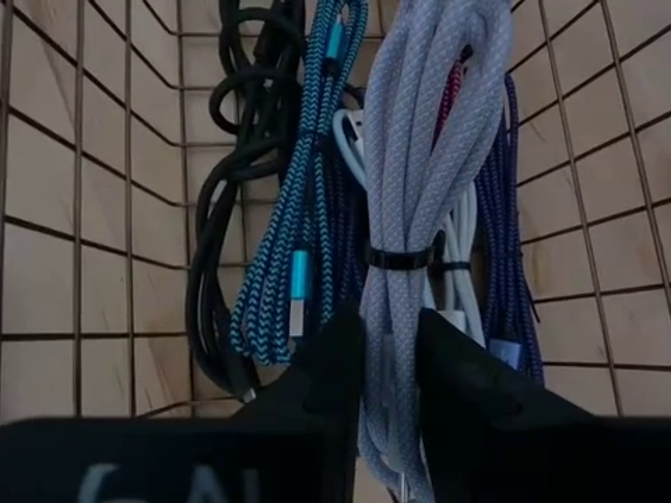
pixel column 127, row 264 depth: 201 millimetres
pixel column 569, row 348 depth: 215 millimetres
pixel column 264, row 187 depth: 214 millimetres
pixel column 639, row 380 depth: 215 millimetres
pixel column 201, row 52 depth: 227 millimetres
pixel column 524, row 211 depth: 227 millimetres
